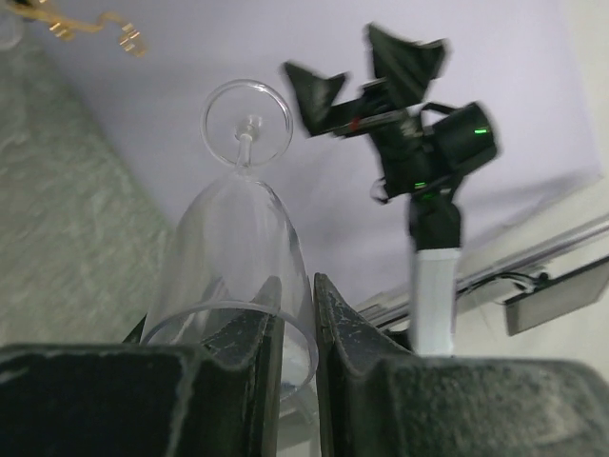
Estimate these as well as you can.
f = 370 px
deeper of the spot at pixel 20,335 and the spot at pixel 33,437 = The spot at pixel 20,335
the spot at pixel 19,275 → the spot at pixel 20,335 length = 74 millimetres
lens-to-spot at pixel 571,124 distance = 778 millimetres
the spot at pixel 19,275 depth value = 441 millimetres
